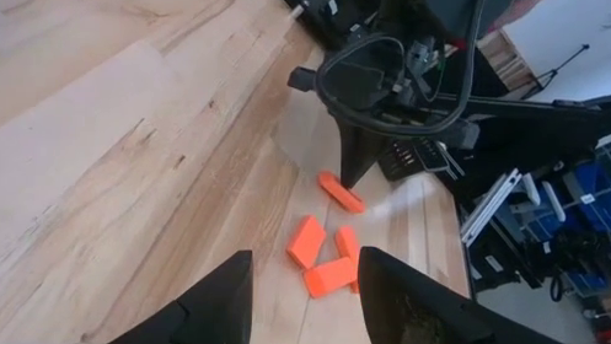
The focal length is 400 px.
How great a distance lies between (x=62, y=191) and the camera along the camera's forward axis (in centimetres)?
19.8

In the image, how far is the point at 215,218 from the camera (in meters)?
0.271

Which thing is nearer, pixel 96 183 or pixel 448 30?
pixel 96 183

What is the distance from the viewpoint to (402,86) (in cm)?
36.9

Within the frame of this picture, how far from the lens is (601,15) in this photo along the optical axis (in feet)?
12.375

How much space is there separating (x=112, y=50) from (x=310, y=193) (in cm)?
20.5

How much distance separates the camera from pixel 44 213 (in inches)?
7.31

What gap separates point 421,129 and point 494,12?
9.7 centimetres

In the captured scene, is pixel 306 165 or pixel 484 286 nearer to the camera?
pixel 306 165

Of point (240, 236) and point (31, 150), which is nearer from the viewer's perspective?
point (31, 150)

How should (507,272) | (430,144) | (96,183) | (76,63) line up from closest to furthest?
(96,183) < (76,63) < (430,144) < (507,272)

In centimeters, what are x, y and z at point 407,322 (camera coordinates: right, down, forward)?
(2.0, 2.9, 7.7)

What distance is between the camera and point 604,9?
12.305ft

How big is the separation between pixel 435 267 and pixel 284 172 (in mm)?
267

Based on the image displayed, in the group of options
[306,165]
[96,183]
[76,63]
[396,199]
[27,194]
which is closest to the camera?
[27,194]

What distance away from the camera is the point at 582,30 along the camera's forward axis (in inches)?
151.51

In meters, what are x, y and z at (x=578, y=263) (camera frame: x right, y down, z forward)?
(0.501, 0.170, 0.760)

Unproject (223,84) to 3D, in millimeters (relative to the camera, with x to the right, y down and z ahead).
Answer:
(-75, -79, 362)

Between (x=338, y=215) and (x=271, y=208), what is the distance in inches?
3.81

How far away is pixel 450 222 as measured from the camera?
0.643 meters

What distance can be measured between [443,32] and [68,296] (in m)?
0.282

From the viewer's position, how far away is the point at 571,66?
396.9cm

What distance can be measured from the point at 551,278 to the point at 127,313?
2.809ft
